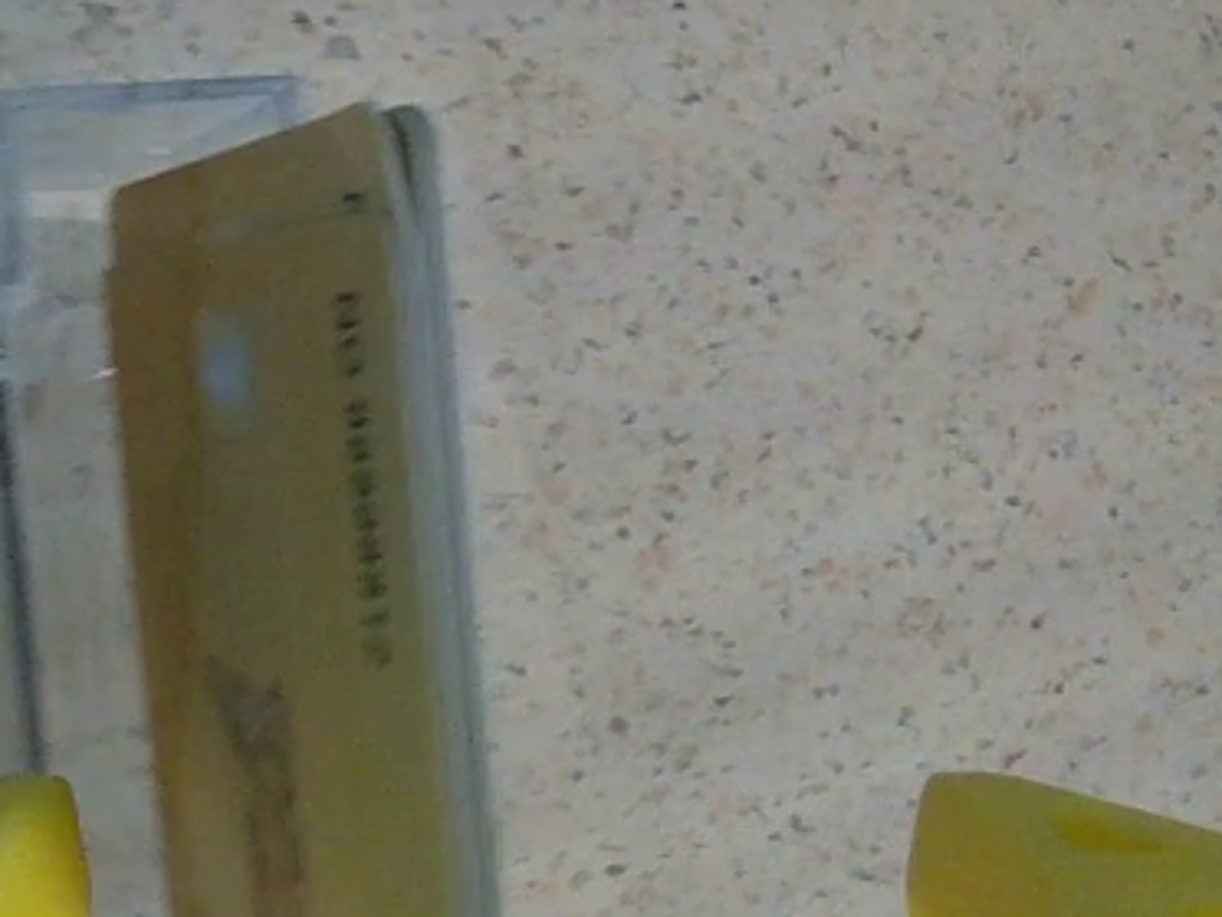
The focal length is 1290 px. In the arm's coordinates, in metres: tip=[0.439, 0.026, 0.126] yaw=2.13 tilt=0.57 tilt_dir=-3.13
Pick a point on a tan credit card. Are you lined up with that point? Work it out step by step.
Tan credit card: at (280, 300)
Where the gripper would land: (496, 839)
Error right in the image: about -0.014 m
Error up in the image: about 0.040 m
Image right, in the arm's axes = (cos(yaw), sin(yaw)) = (cos(2.13), sin(2.13)) = (-0.531, 0.848)
Image up, in the arm's axes = (-sin(yaw), cos(yaw)) = (-0.848, -0.531)
Move = error right * image right + error up * image up = -0.014 * (-0.531, 0.848) + 0.040 * (-0.848, -0.531) = (-0.026, -0.033) m
Goal = tip + move = (0.439, 0.026) + (-0.026, -0.033) = (0.413, -0.007) m
Length of the move = sqrt((-0.026)^2 + (-0.033)^2) = 0.042 m
Lined up (within 0.02 m)? 0.042 >= 0.02, so no
